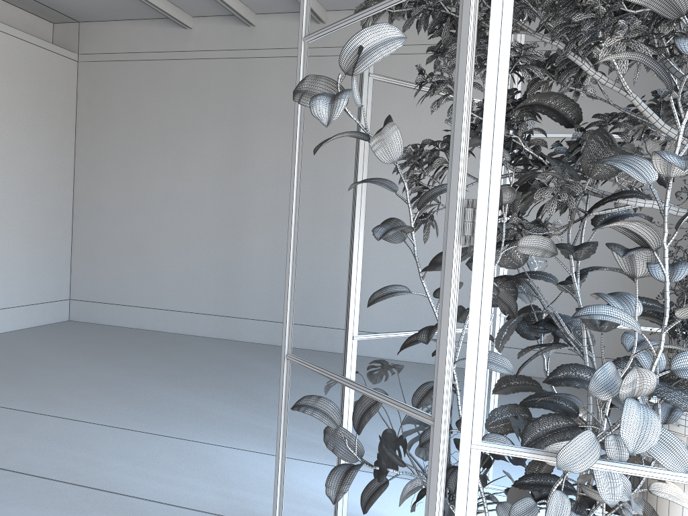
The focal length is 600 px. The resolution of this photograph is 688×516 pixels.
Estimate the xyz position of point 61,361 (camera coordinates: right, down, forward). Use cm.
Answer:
(-304, 111, 642)

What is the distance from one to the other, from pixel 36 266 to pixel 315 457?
576 cm

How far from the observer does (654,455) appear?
124cm

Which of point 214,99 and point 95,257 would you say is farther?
point 95,257

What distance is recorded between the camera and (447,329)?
1.42 metres

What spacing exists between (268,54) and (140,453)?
546 cm

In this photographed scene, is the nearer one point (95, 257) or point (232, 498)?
point (232, 498)

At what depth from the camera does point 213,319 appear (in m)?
8.13

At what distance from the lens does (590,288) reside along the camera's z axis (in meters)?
6.77

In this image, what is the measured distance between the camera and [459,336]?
7204mm

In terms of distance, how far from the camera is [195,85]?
808 cm

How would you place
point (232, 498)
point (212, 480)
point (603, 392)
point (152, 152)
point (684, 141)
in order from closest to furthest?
point (603, 392), point (684, 141), point (232, 498), point (212, 480), point (152, 152)

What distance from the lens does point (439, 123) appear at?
283 inches

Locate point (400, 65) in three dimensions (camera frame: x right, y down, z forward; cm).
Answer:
(69, -235, 729)

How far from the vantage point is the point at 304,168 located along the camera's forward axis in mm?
7682

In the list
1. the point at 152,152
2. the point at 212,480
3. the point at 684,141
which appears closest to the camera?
the point at 684,141

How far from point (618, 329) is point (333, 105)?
632 cm

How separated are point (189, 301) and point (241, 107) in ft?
8.93

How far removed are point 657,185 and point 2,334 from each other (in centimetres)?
805

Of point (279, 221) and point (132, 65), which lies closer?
point (279, 221)

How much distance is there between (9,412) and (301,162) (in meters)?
3.99

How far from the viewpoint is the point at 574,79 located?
6.88ft

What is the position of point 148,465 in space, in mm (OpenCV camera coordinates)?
(-1274, 1353, 3888)
